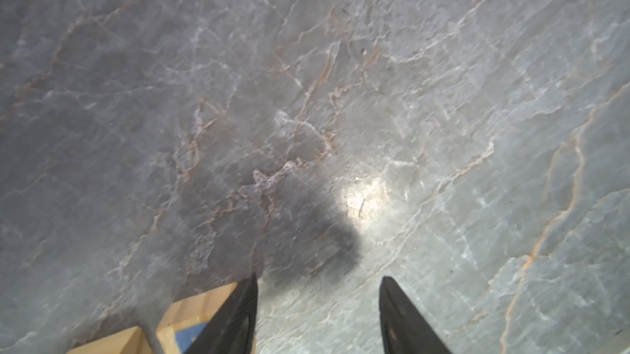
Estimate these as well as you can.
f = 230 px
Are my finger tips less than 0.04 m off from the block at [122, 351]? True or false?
false

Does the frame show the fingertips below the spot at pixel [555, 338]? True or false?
false

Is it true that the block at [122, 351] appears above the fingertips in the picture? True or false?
false

